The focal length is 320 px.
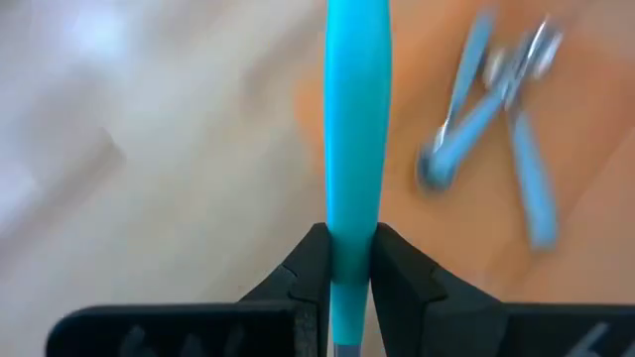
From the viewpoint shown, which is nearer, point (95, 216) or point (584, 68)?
point (95, 216)

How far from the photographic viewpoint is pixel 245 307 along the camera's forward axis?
0.117ft

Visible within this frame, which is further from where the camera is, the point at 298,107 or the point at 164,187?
the point at 298,107

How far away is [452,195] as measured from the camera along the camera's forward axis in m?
0.23

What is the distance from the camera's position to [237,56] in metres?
0.26

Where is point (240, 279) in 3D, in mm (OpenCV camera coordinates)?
(-52, 63, 208)

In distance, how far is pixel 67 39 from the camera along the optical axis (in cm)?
26.2

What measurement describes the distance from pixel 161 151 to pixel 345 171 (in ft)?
0.64

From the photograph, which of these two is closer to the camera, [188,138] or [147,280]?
[147,280]

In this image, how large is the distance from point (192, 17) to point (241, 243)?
19.7cm

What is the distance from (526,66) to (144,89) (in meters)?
0.30

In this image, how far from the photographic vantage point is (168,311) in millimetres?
35

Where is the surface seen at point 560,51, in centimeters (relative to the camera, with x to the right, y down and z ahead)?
(19.9, -10.9, 26.4)

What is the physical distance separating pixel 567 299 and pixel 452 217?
0.287 ft

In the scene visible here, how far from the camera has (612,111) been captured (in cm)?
24.8

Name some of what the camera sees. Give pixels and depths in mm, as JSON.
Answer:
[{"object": "light-blue spoon", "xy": [356, 119], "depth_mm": 75}]

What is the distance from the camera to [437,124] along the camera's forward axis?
0.24 m

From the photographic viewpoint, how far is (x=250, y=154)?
0.23 metres
